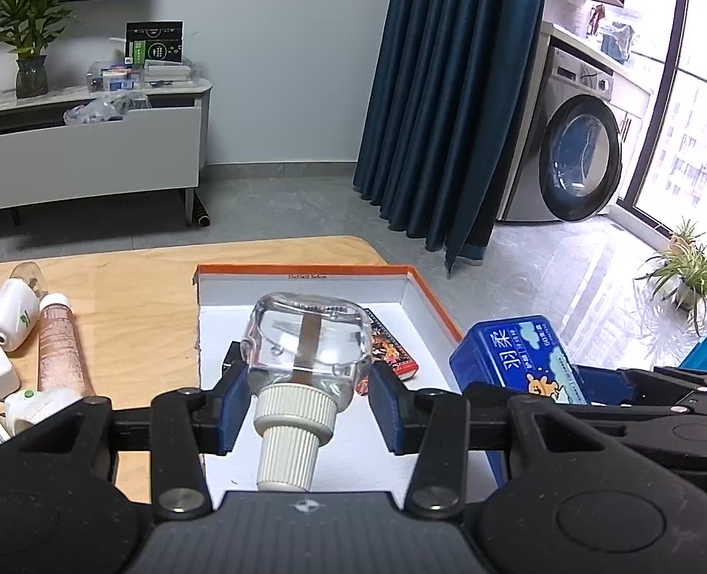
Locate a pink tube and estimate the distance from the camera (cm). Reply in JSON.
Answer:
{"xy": [59, 347], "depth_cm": 29.7}

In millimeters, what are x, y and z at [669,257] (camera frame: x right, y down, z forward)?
(1591, -132, 1721)

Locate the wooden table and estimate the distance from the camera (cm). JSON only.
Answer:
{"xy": [138, 283], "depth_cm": 42.6}

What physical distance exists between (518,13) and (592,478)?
1.26 metres

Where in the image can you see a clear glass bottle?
(305,334)

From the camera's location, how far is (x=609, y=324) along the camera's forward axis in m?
1.37

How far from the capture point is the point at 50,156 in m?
0.85

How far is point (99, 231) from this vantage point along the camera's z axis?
3.860 ft

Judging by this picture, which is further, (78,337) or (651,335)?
(651,335)

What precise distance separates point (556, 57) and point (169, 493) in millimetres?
1869

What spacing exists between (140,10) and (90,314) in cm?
129.2

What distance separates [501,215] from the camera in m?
1.81

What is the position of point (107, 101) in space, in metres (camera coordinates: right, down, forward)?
(-0.635, -0.488, 0.915)

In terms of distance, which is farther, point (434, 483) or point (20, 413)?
point (20, 413)

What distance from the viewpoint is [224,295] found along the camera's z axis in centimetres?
41.3

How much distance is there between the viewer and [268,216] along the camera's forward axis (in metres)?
1.47

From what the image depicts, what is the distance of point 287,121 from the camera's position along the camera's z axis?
1633mm

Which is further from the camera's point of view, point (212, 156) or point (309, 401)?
point (212, 156)

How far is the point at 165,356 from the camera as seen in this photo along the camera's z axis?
1.151 ft

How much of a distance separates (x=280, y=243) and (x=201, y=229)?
0.86 m
